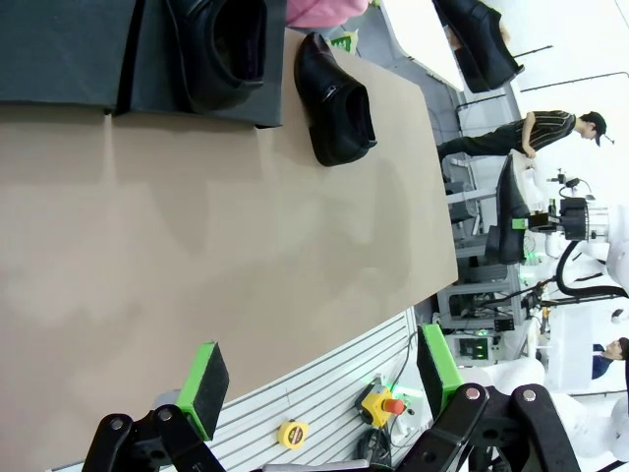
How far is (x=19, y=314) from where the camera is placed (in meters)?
0.27

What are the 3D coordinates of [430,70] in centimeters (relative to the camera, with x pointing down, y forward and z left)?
(-62.1, 114.6, -42.0)

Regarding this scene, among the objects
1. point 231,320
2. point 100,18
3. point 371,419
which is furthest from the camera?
point 371,419

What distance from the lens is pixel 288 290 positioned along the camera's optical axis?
0.53 m

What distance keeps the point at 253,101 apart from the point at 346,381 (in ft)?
2.14

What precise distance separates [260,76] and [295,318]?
0.35 metres

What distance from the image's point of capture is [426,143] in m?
0.95

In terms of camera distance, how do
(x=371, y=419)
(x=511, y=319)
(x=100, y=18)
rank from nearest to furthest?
(x=100, y=18)
(x=371, y=419)
(x=511, y=319)

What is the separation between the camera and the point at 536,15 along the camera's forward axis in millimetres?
3121

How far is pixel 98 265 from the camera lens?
0.34m

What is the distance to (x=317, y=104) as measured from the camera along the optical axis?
582 mm

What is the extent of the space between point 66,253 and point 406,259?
67.1 centimetres

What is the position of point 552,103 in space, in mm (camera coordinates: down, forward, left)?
(-1613, 3302, -2775)

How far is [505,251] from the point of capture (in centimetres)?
74.7

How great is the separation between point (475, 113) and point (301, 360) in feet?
14.46

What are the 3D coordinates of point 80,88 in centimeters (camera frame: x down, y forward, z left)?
(-15.0, 27.5, 23.1)

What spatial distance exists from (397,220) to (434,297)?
88.42 inches

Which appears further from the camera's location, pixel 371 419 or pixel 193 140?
pixel 371 419

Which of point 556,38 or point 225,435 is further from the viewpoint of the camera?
point 556,38

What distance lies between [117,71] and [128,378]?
0.33 m

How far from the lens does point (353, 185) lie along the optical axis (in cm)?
67.9

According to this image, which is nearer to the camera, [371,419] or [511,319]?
[371,419]

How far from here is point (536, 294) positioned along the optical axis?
2608mm
